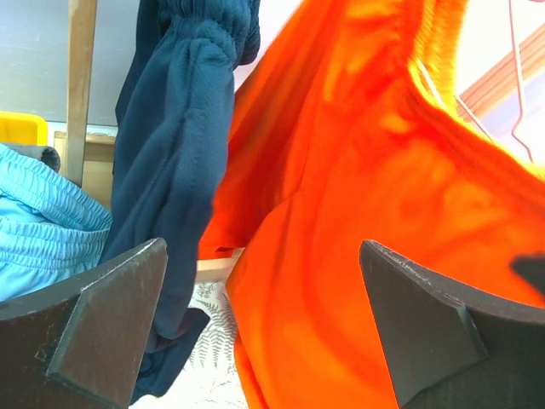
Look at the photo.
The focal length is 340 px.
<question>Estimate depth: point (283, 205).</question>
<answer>16.4 in</answer>
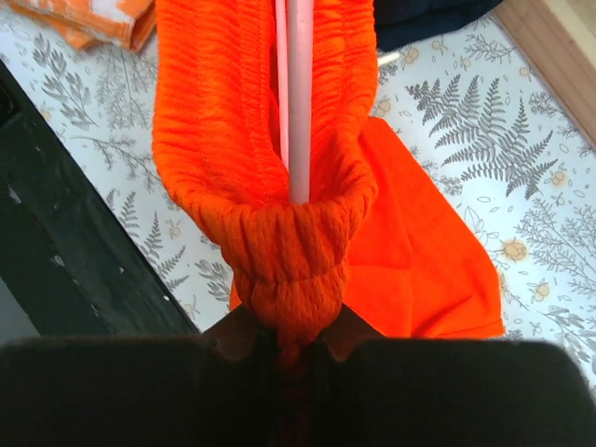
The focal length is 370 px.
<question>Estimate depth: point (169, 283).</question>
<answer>13.5 in</answer>
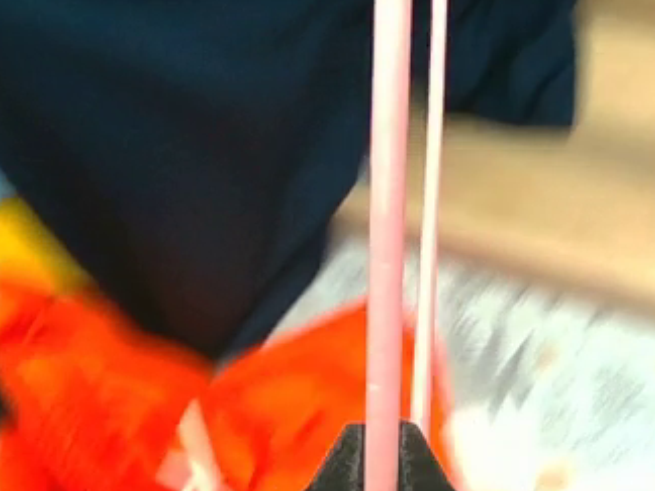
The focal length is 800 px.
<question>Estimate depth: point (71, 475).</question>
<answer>20.7 in</answer>
